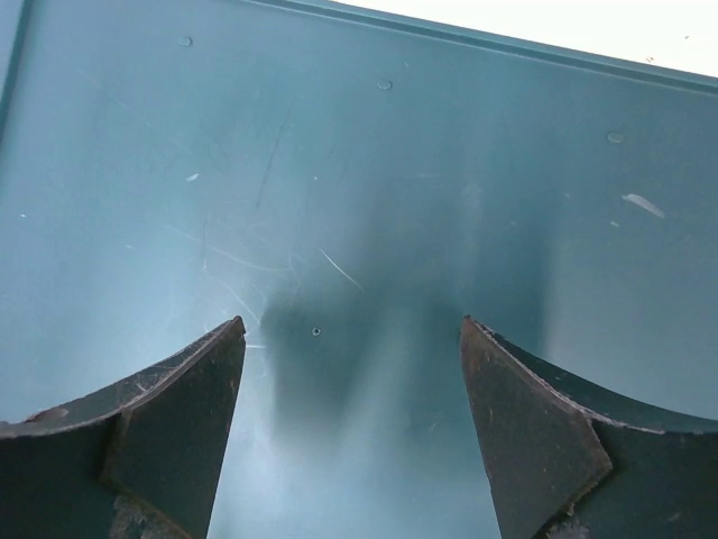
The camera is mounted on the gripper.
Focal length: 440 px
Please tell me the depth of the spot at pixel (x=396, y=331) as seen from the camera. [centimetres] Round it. 15 cm
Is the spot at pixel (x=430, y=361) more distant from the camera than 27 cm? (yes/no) no
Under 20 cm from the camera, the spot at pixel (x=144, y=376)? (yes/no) yes
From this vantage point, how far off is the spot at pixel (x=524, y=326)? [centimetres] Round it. 15 cm
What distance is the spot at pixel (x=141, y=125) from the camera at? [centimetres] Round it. 17 cm
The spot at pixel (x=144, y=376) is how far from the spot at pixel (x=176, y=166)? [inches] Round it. 4 in
